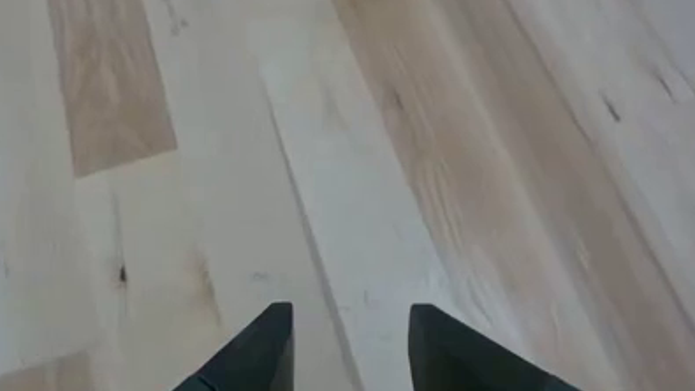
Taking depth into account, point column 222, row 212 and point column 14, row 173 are 95 millimetres apart.
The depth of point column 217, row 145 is 245 millimetres.
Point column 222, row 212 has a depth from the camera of 232 millimetres.
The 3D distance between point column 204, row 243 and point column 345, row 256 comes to 57 millimetres.
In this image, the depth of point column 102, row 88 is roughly 256 millimetres.
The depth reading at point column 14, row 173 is 238 millimetres.
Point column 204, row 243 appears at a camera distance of 226 millimetres.
